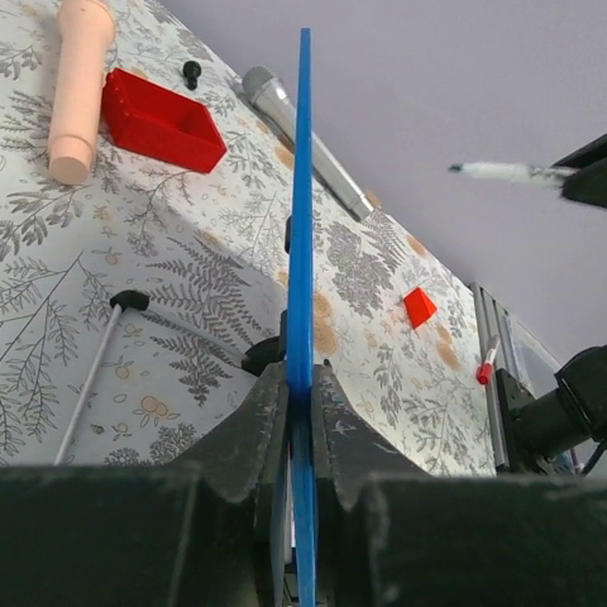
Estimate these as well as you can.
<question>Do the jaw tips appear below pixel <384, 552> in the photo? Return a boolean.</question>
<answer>False</answer>
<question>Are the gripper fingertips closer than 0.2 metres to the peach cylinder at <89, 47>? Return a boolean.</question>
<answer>False</answer>
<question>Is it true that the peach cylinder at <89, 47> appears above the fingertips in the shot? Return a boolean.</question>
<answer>True</answer>
